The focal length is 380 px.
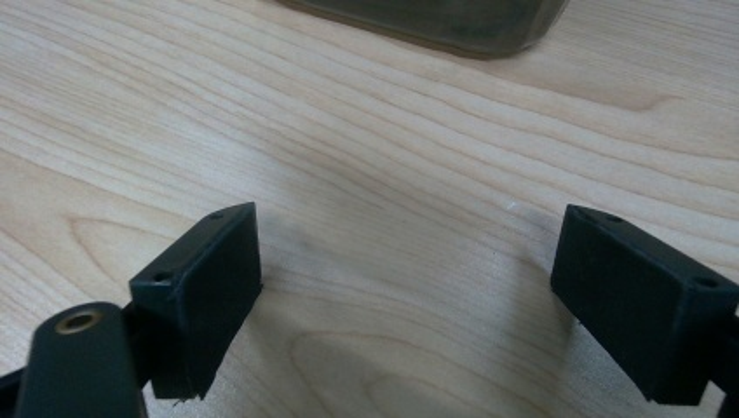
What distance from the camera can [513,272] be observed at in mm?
103

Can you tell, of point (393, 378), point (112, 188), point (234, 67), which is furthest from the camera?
point (234, 67)

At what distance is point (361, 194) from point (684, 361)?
0.266 ft

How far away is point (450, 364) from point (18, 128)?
0.16 m

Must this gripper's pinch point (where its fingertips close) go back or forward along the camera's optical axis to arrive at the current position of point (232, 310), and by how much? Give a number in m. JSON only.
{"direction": "back", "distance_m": 0.035}

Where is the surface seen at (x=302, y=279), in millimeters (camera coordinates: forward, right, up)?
(102, -18, -19)

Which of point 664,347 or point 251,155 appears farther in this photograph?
point 251,155

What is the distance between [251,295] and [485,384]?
6.0 cm

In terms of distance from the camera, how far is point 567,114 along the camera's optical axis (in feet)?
0.42

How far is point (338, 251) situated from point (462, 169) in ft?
0.15

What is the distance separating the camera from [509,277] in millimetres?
102

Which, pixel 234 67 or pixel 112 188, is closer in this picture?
pixel 112 188

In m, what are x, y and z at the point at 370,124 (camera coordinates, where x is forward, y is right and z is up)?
(0.127, 0.000, 0.028)

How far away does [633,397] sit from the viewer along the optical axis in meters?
0.09

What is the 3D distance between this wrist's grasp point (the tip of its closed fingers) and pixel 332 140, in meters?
0.04

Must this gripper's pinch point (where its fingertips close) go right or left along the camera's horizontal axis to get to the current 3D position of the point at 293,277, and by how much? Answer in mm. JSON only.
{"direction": "left", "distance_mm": 29}

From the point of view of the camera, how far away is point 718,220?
0.359 ft

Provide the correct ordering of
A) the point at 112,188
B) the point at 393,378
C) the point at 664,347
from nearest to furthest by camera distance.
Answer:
the point at 664,347, the point at 393,378, the point at 112,188

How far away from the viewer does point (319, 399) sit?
0.09m

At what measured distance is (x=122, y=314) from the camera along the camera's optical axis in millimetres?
61

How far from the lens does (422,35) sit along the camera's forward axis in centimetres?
14.4

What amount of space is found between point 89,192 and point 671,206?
17.6 cm

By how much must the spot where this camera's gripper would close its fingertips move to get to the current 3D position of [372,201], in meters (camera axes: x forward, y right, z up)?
(0.001, -0.008, 0.009)

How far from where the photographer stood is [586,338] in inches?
3.72

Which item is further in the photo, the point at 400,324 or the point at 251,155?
the point at 251,155

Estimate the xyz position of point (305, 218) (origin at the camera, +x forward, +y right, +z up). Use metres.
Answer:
(0.111, -0.018, -0.003)

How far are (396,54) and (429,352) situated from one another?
0.11 m
